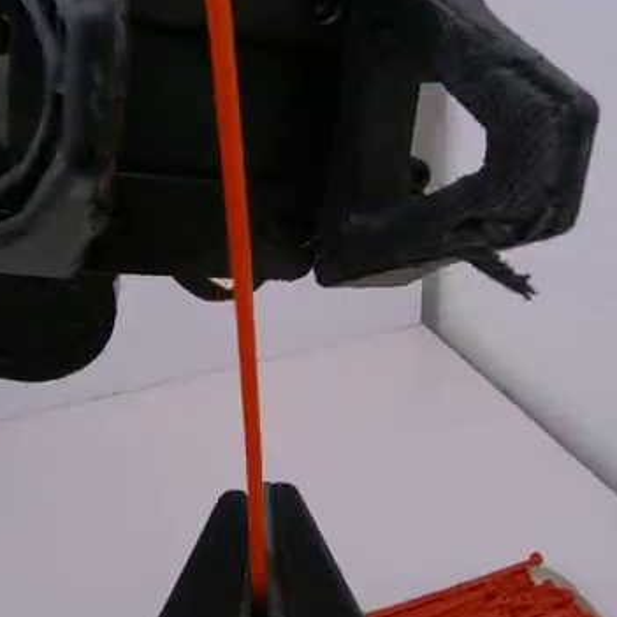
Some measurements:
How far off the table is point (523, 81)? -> Approx. 47.2 centimetres.
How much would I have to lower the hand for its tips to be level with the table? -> Approx. 41.7 centimetres.
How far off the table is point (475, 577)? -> Approx. 0.0 centimetres.
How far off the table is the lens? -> Approx. 48.8 centimetres.
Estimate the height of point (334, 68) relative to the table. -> Approx. 46.5 centimetres.
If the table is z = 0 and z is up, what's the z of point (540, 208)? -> Approx. 45.9 centimetres.
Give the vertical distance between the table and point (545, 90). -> Approx. 47.2 centimetres.
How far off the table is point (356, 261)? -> Approx. 43.4 centimetres.
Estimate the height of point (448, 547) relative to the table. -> Approx. 0.0 centimetres.
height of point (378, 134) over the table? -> Approx. 45.5 centimetres.
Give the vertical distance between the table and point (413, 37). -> Approx. 47.4 centimetres.
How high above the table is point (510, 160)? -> Approx. 46.3 centimetres.
